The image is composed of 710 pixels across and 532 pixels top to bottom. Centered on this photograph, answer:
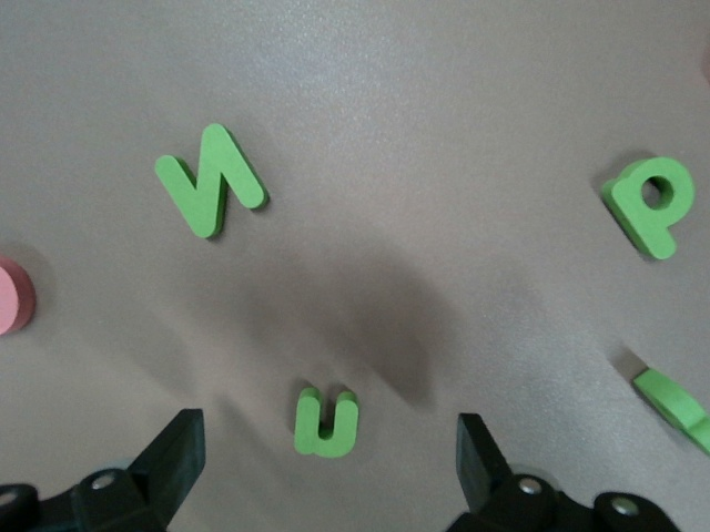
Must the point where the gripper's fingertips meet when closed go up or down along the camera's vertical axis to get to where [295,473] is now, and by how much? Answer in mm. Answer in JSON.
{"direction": "down", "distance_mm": 20}

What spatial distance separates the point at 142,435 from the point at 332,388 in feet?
0.265

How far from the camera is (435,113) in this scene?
15.0cm

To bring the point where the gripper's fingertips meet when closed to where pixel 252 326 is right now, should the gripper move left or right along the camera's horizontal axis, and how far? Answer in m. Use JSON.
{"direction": "left", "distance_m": 0.030}

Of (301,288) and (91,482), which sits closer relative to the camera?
(91,482)

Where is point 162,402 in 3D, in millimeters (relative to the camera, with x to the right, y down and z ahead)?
(-78, 53, 171)

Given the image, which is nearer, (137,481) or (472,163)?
(137,481)

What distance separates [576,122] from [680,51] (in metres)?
0.040

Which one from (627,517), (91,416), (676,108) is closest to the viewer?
(627,517)

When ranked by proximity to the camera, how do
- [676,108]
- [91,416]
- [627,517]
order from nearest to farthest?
[627,517], [676,108], [91,416]

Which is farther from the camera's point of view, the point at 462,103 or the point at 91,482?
the point at 462,103

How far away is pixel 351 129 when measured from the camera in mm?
152

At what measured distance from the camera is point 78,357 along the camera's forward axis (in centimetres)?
16.9

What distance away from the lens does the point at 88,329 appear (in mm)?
167

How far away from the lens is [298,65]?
0.489 ft

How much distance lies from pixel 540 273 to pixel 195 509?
0.168 m

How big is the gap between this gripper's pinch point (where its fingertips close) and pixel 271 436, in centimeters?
2.6

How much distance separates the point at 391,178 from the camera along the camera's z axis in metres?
0.154

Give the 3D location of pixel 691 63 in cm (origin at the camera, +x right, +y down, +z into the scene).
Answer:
(11.3, -7.0, 14.4)

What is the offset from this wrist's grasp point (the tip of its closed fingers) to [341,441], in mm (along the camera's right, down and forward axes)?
(4, 3, -2)

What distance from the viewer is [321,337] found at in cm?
16.4

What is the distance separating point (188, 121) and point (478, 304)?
12.5cm

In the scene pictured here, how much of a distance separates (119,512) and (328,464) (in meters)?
0.096

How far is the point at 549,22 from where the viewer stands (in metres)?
0.144

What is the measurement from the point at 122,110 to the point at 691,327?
0.732ft

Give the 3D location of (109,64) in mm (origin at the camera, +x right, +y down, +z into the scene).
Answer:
(-89, -73, 152)

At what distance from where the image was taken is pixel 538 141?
5.91 inches
